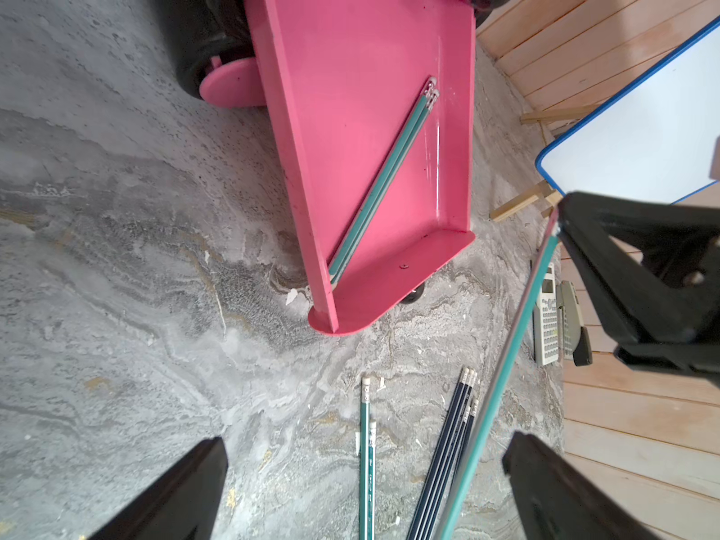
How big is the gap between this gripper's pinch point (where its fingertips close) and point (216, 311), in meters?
0.14

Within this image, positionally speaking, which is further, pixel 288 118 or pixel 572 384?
pixel 572 384

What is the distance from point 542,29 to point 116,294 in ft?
2.03

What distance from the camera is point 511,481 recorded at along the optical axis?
9.1 cm

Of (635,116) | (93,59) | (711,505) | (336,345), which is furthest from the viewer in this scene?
(711,505)

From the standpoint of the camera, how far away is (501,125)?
473 millimetres

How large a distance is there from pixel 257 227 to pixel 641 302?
8.58 inches

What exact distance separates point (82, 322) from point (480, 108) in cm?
48.1

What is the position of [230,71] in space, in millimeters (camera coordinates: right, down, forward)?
(-65, -94, 156)

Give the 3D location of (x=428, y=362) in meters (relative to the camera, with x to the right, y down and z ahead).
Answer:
(0.074, 0.093, 0.321)

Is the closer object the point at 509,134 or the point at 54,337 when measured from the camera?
the point at 54,337

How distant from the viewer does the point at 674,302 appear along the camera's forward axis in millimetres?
133

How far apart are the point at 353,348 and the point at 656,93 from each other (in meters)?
0.36

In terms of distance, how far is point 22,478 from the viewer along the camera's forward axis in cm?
13.4

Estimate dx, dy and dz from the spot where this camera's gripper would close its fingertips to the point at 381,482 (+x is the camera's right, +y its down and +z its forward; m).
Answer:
(0.018, 0.127, 0.174)

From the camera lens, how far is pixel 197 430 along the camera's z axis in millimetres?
179

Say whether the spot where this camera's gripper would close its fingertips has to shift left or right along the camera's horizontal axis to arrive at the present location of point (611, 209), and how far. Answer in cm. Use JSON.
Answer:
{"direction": "right", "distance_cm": 12.5}

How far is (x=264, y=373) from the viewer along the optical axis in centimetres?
20.6

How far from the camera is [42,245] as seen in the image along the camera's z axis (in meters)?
0.14

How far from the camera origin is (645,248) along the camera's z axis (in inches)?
6.13

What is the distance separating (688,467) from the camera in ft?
1.59

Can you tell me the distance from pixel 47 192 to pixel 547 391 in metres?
0.67

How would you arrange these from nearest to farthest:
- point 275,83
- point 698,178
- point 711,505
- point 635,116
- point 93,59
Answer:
1. point 275,83
2. point 93,59
3. point 635,116
4. point 698,178
5. point 711,505

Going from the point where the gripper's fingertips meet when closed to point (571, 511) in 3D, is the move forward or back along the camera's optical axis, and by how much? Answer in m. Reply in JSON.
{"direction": "back", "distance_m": 0.029}

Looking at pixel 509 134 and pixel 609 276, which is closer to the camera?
pixel 609 276

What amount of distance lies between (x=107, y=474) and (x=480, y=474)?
382 millimetres

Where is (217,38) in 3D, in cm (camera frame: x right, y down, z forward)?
(-6.6, -10.1, 14.5)
